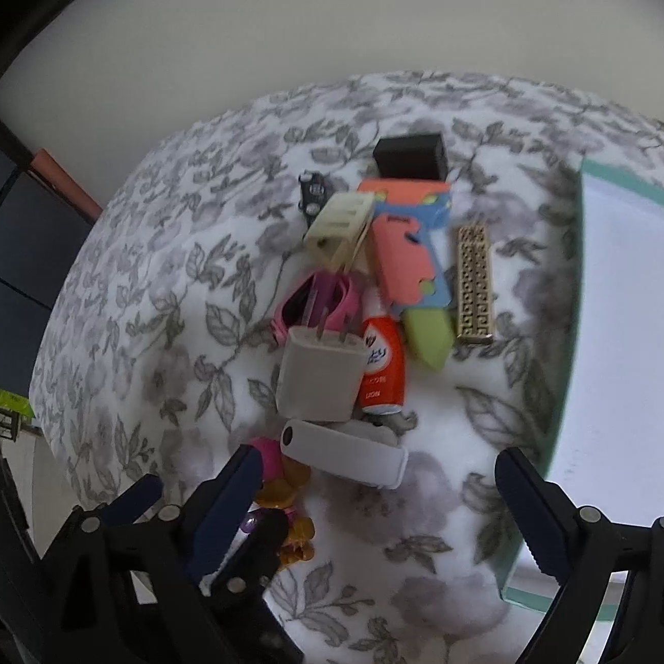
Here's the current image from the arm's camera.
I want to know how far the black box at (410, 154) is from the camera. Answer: Looks like 19.4 cm.
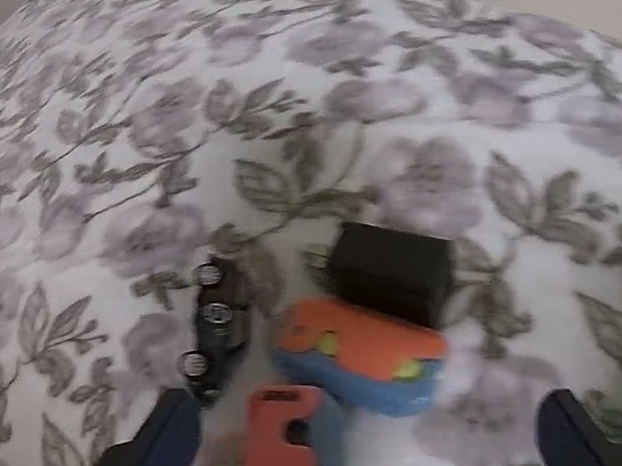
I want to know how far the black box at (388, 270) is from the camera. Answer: Looks like 20.3 cm.
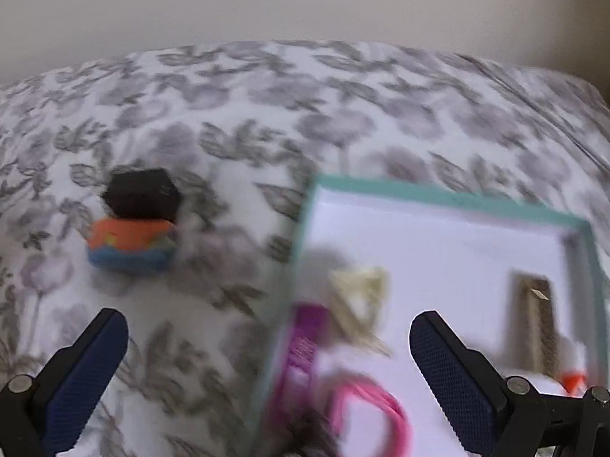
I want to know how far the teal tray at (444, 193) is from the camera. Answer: Looks like 21.7 cm.
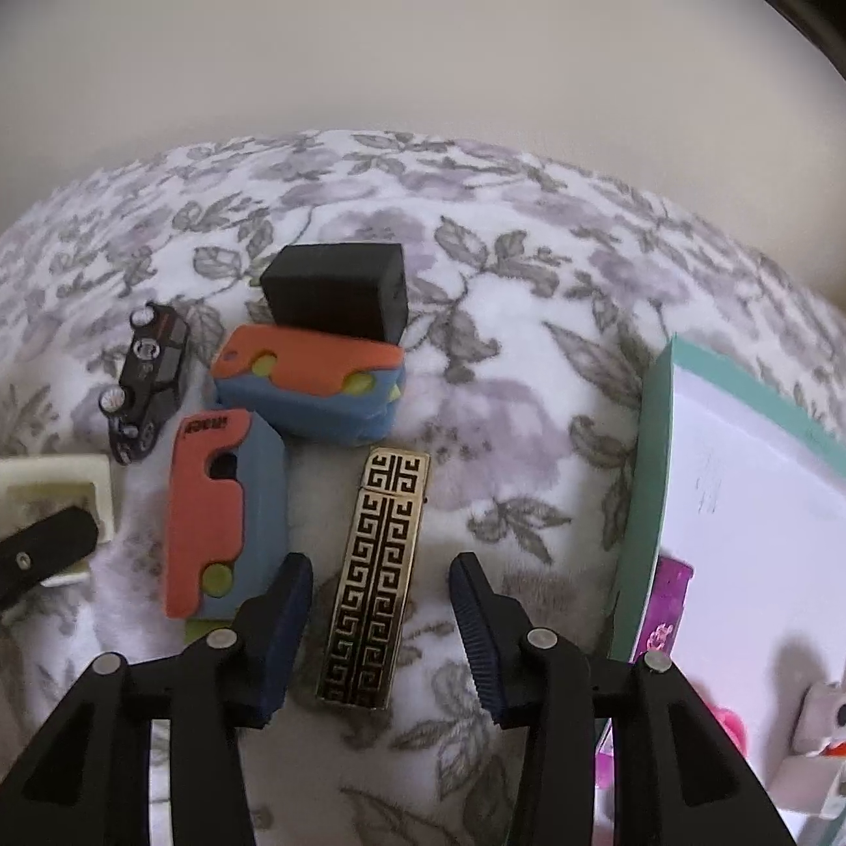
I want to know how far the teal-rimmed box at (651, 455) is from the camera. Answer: Looks like 11.6 cm.
